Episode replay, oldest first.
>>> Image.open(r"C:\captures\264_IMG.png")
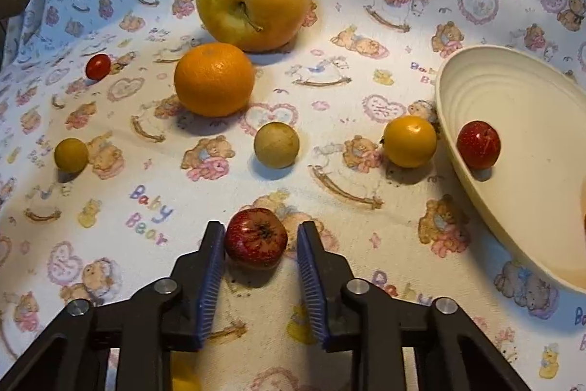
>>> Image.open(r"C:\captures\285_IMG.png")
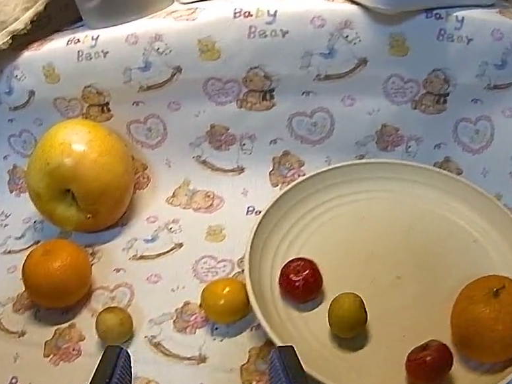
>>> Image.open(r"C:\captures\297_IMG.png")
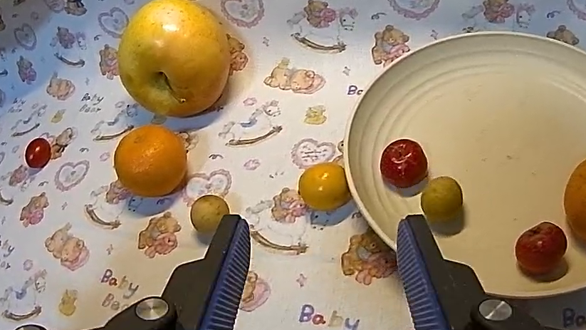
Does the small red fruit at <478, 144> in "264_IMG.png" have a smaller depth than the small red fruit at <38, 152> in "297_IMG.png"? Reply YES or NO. YES
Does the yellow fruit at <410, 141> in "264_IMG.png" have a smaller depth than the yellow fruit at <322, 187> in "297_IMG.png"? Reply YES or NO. YES
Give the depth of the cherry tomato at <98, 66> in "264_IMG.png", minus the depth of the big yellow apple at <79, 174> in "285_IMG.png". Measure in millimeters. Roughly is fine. -44 mm
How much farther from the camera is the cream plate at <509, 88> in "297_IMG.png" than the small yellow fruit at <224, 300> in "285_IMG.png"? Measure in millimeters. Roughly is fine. 50 mm
